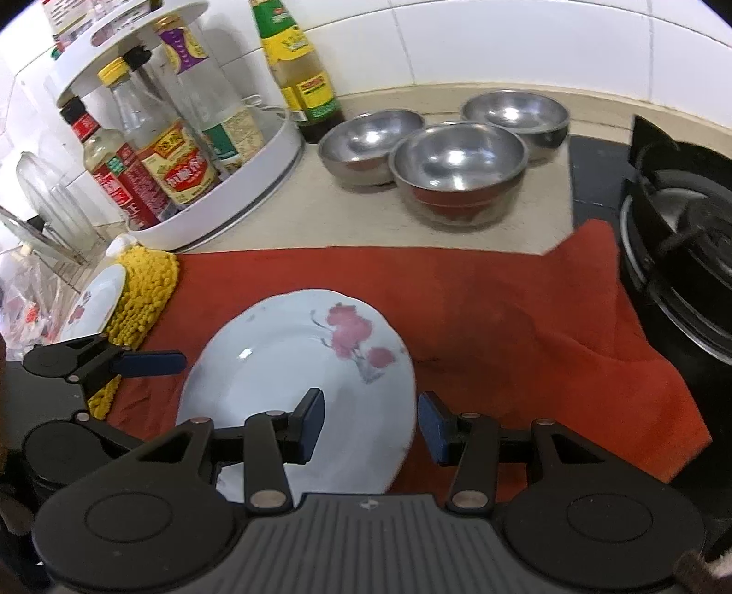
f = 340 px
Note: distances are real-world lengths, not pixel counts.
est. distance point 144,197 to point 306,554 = 444 millimeters
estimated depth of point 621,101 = 288 millimeters
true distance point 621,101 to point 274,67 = 448 millimeters
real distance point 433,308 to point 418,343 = 29 millimeters
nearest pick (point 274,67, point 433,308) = point 433,308
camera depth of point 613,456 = 59 millimeters
